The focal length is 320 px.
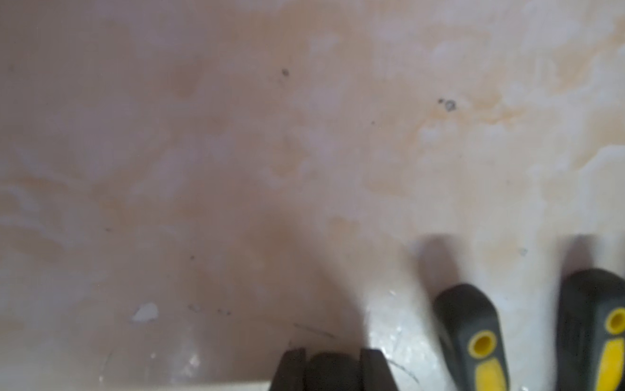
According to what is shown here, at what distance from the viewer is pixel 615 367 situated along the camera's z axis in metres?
0.10

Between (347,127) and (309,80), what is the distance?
15 mm

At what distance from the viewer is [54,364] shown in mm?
93

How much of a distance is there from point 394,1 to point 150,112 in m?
0.07

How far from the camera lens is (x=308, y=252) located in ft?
0.30

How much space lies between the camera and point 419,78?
0.279ft

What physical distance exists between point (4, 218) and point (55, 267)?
0.052ft

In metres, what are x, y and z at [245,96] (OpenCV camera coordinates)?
(-0.017, -0.024, 0.082)

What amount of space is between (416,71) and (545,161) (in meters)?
0.05

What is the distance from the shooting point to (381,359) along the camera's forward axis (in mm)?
89

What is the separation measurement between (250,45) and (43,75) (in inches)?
1.89

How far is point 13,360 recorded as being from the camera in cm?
9.1

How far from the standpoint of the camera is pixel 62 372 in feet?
0.31

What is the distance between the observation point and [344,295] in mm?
97

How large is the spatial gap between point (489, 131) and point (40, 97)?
117mm

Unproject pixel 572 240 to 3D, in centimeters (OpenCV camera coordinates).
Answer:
(8.7, 1.4, 10.1)

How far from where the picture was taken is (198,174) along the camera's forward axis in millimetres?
85

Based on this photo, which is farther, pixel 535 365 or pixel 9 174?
pixel 535 365

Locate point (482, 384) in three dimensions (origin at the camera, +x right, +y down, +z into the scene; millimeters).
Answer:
(50, 52, 91)

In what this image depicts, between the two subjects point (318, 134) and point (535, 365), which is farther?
point (535, 365)
